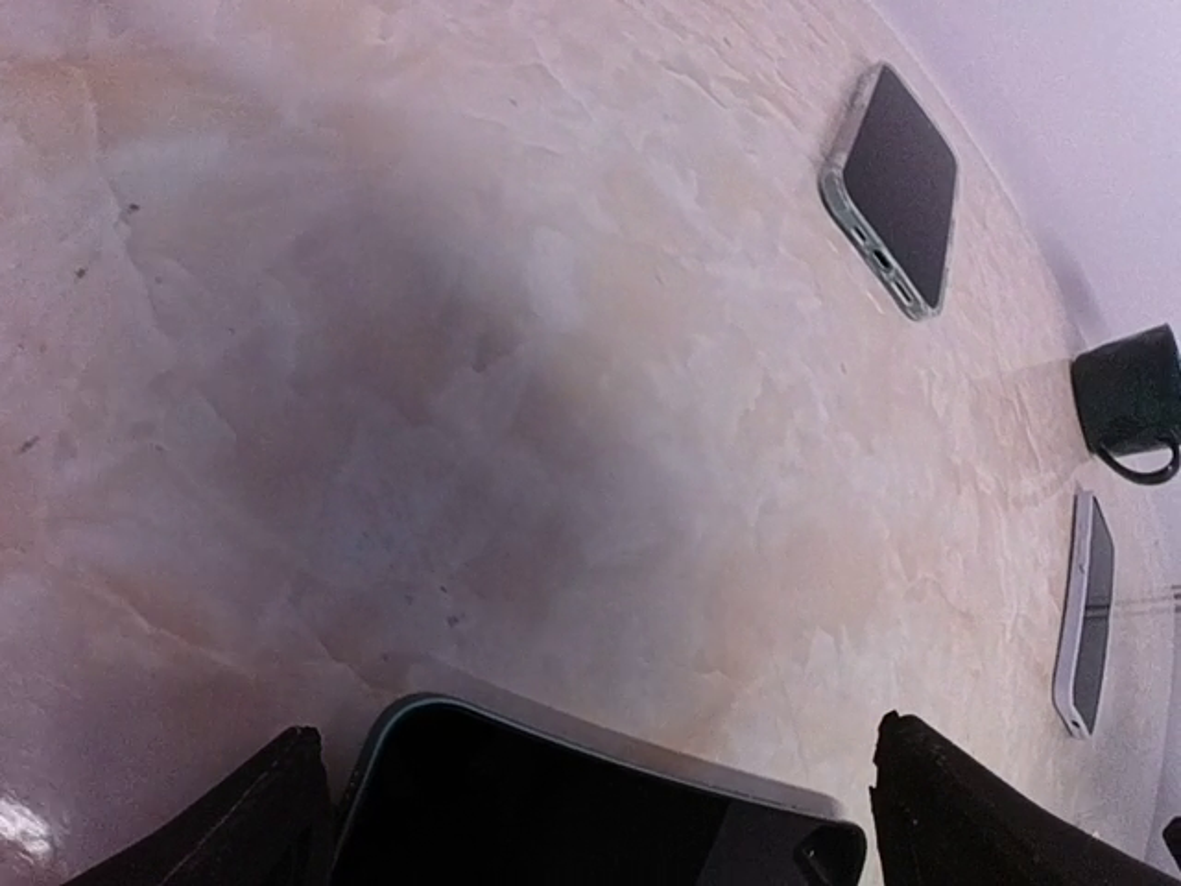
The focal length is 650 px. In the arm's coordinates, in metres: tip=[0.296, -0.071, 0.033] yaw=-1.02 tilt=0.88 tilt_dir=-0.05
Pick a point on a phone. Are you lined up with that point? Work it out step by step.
Phone: pixel (888, 176)
Where the gripper would land if it went straight down: (528, 741)
Offset right in the image ≈ 0.163 m
Offset up in the image ≈ 0.190 m
Image right, in the arm's axes = (cos(yaw), sin(yaw)) = (cos(-1.02), sin(-1.02)) = (0.523, -0.852)
Image up, in the arm's axes = (-sin(yaw), cos(yaw)) = (0.852, 0.523)
Move = offset right × image right + offset up × image up = 0.163 × (0.523, -0.852) + 0.190 × (0.852, 0.523) = (0.247, -0.040) m
New position = tip + move = (0.296, -0.071) + (0.247, -0.040) = (0.543, -0.111) m
Length of the move = √(0.247² + (-0.040)²) = 0.250 m
Lined up (within 0.02 m)? 0.250 ≥ 0.02, so no
